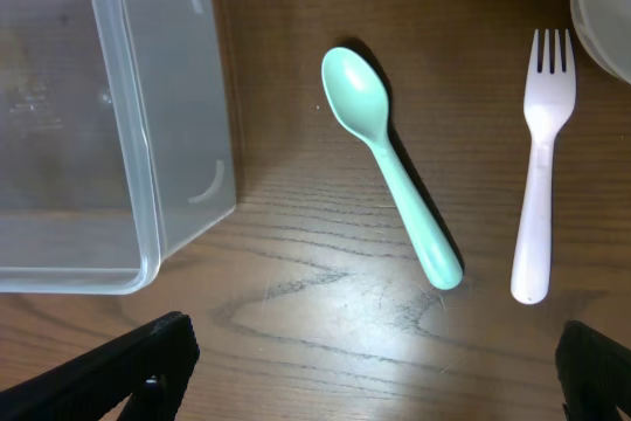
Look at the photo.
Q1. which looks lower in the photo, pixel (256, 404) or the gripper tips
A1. In the photo, pixel (256, 404) appears lower than the gripper tips.

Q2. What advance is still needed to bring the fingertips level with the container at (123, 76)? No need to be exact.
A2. Something like 3 in.

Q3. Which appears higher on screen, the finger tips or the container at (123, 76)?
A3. The container at (123, 76) is higher in the photo.

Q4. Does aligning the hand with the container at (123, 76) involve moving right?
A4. no

